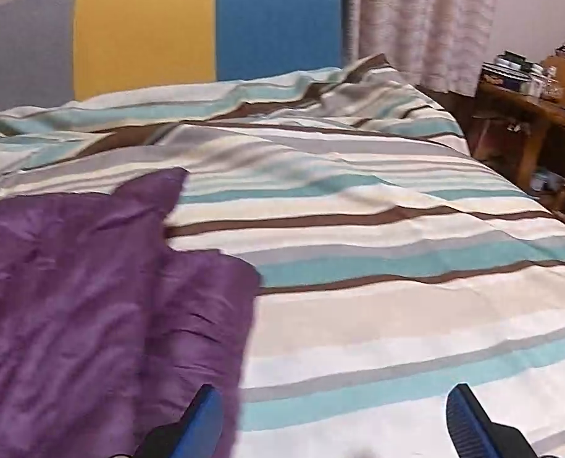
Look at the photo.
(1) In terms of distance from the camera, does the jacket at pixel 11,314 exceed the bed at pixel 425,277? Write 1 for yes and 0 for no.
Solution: 0
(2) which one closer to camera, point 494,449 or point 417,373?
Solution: Point 494,449.
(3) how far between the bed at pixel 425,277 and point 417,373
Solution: 3.5 in.
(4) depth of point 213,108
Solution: 36.4 in.
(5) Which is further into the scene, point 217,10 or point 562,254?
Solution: Point 217,10.
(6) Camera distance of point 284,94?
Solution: 37.8 in.
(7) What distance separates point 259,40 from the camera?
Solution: 38.4 in.
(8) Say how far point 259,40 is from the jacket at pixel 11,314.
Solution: 39.3 in.
